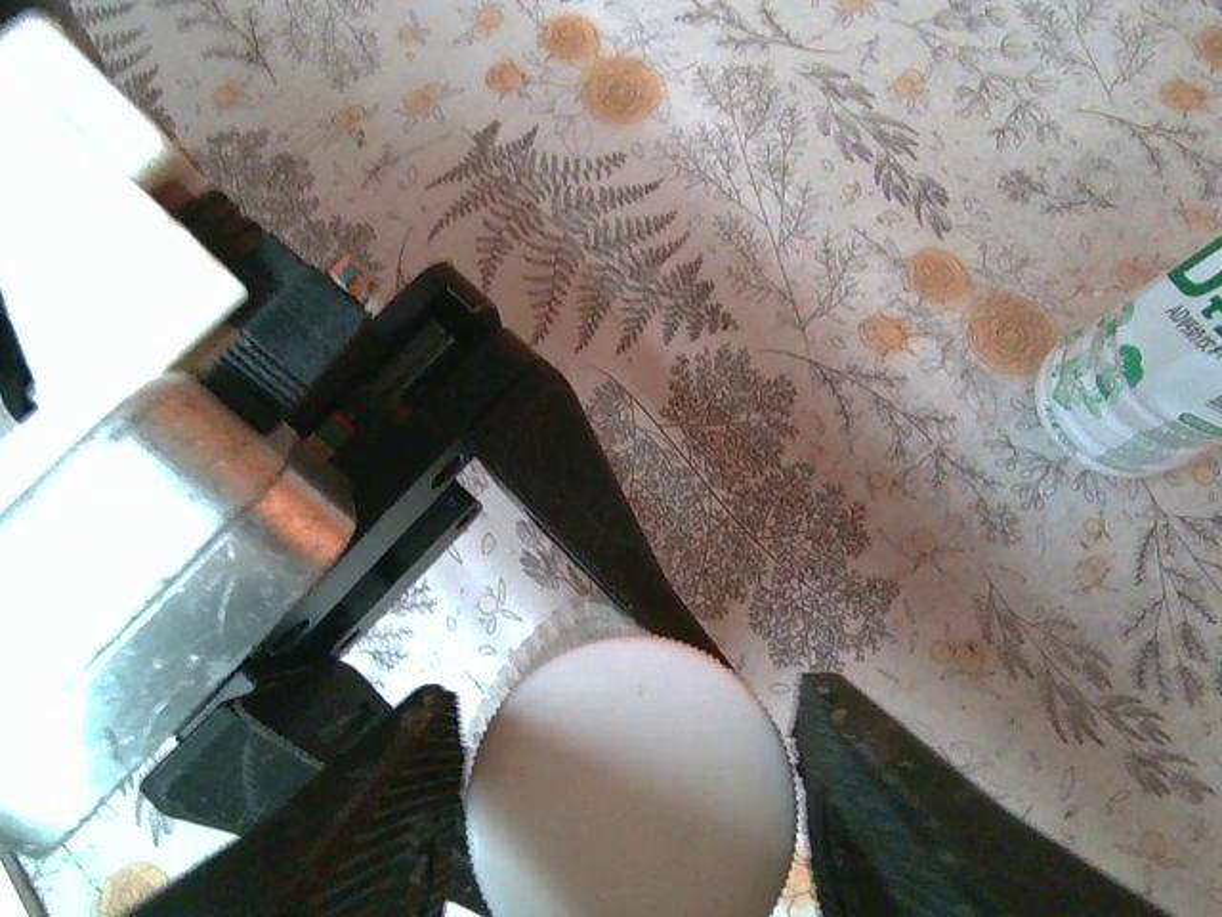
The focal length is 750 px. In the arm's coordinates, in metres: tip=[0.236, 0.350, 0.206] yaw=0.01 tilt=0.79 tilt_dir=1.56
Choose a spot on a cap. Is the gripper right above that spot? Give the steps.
Cap: at (631, 784)
Spot straight below the gripper: (629, 714)
Offset right in the image ≈ 0.000 m
Offset up in the image ≈ -0.007 m
Image right, in the arm's axes = (cos(yaw), sin(yaw)) = (cos(0.01), sin(0.01)) = (1.000, 0.010)
Image up, in the arm's axes = (-sin(yaw), cos(yaw)) = (-0.010, 1.000)
Move = offset right · image right + offset up · image up = 0.000 · (1.000, 0.010) + (-0.007) · (-0.010, 1.000) = (0.000, -0.007) m
Target = tip + move = (0.236, 0.350) + (0.000, -0.007) = (0.236, 0.343) m
Length of the move = √(0.000² + (-0.007)²) = 0.007 m
Lined up (within 0.02 m)? 0.007 < 0.02, so yes
